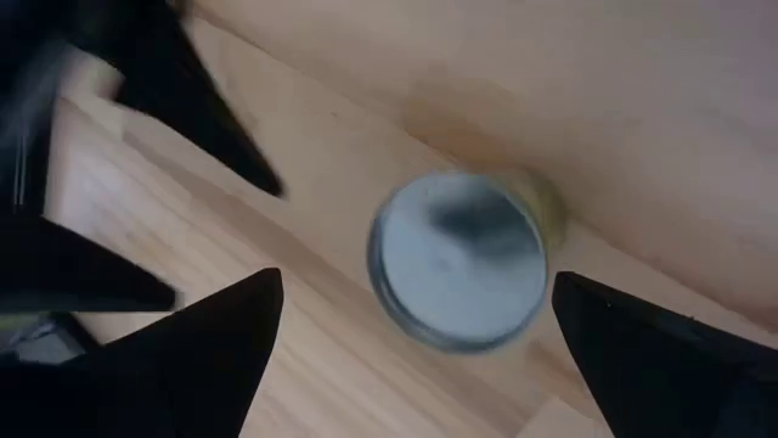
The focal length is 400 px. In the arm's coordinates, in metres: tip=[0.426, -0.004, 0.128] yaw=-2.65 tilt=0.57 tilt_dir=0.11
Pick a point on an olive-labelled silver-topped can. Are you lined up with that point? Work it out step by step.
Olive-labelled silver-topped can: at (468, 231)
Spot straight below the gripper: (472, 263)
Gap right in the picture ≈ -0.002 m
Gap up in the picture ≈ 0.010 m
Picture right, in the arm's axes = (cos(yaw), sin(yaw)) = (cos(-2.65), sin(-2.65)) = (-0.882, -0.472)
Picture up, in the arm's axes = (-sin(yaw), cos(yaw)) = (0.472, -0.882)
Move = gap right × picture right + gap up × picture up = -0.002 × (-0.882, -0.472) + 0.010 × (0.472, -0.882) = (0.006, -0.008) m
Goal = tip + move = (0.426, -0.004) + (0.006, -0.008) = (0.432, -0.012) m
Length of the move = √(0.006² + (-0.008)²) = 0.010 m
Lined up (within 0.02 m)? 0.010 < 0.02, so yes
